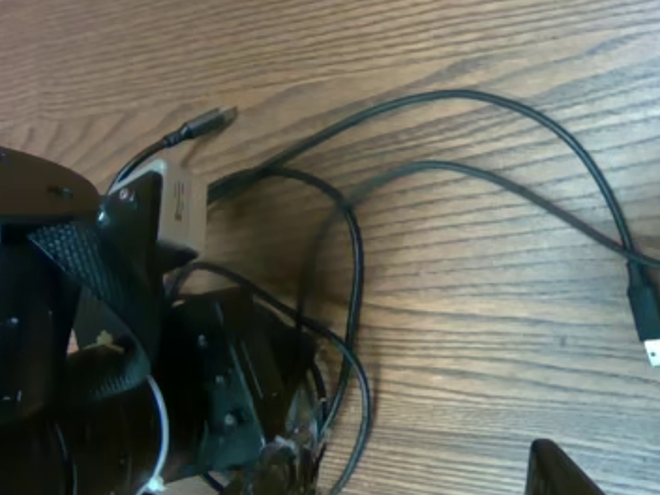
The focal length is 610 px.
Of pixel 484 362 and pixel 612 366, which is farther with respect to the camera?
pixel 484 362

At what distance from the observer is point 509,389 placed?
0.982ft

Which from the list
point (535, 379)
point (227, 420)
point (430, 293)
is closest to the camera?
point (227, 420)

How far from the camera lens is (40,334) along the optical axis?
16.5cm

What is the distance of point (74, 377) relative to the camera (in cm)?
21.1

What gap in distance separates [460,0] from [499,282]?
14.1 centimetres

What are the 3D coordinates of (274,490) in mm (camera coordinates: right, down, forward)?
(-6, 29, 74)

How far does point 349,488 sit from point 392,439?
0.045 m

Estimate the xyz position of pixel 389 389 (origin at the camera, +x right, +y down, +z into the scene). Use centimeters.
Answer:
(3.4, 7.8, 33.6)

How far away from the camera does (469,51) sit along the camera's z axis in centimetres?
29.2

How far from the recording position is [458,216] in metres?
0.305

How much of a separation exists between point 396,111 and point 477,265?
0.297 feet

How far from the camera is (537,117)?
10.64 inches

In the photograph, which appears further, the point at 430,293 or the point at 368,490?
the point at 368,490

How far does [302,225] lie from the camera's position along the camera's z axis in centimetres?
35.5

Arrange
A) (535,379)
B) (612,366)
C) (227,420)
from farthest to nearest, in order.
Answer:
(535,379)
(612,366)
(227,420)

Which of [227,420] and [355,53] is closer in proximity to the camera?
[227,420]

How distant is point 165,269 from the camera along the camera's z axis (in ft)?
0.892

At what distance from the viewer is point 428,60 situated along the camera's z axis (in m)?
0.304

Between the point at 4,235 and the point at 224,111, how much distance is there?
0.778 feet

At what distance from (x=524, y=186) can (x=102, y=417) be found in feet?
0.659

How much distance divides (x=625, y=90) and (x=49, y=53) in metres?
0.383

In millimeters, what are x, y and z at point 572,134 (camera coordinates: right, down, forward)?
(113, -53, 270)
